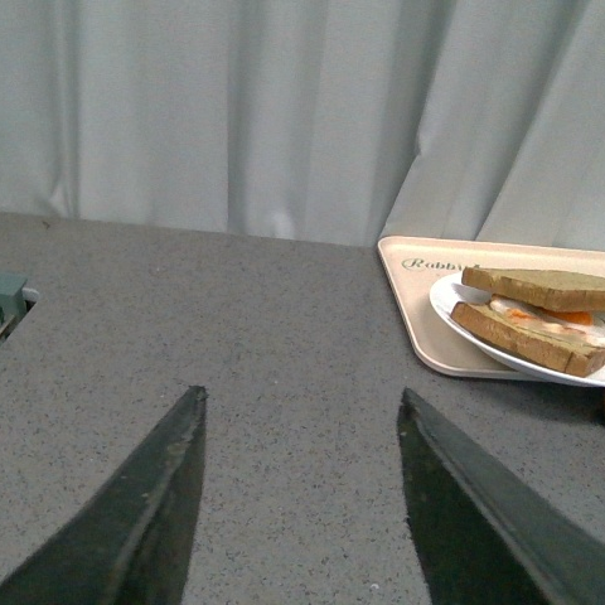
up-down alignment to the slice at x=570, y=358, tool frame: down 16.9cm
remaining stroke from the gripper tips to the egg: 29.8cm
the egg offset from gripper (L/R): right 28.4cm
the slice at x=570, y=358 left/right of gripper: right
